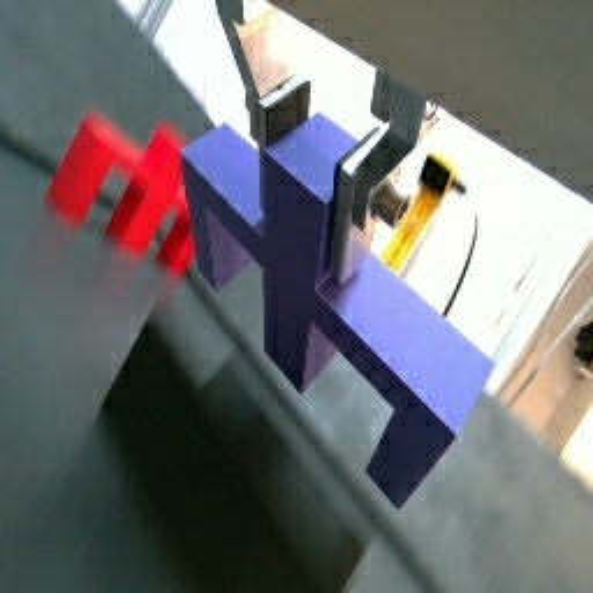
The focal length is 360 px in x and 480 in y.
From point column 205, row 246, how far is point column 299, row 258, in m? Roughly 0.085m
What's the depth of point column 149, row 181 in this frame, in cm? Roughly 35.3cm
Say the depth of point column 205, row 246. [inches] Roughly 8.1in
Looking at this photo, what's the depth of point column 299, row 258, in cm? Roughly 14.0cm
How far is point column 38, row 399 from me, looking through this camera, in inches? Roughly 6.0in
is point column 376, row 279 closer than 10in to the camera Yes
